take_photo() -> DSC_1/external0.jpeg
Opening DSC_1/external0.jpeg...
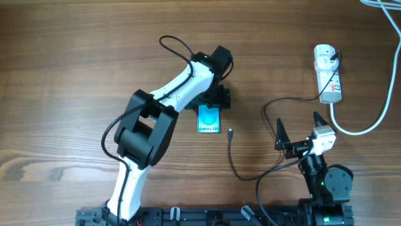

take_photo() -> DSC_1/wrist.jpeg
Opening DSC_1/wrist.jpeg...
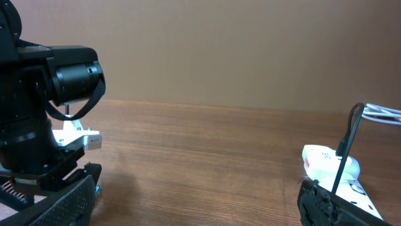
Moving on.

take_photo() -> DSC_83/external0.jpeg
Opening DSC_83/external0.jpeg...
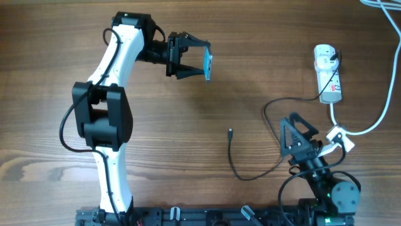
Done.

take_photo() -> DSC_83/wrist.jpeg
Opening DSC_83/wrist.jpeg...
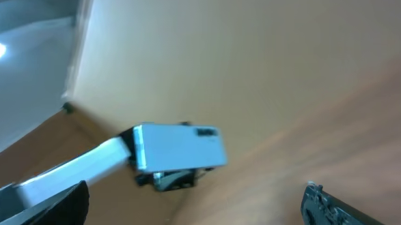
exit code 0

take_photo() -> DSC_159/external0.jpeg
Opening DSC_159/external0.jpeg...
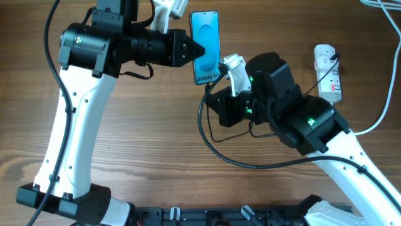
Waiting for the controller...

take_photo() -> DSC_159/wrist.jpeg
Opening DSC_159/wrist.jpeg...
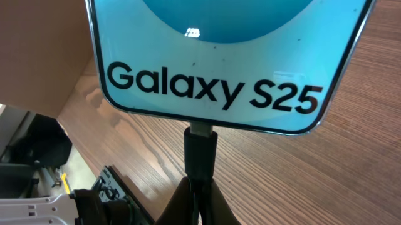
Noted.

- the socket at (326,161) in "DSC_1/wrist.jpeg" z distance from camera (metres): 0.32
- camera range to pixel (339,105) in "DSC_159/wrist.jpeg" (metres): 0.33
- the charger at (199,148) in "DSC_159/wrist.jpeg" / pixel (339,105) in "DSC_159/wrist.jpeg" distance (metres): 0.34
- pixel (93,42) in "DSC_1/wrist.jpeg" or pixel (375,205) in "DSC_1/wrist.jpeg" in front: pixel (375,205) in "DSC_1/wrist.jpeg"
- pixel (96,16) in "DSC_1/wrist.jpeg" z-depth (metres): 0.59
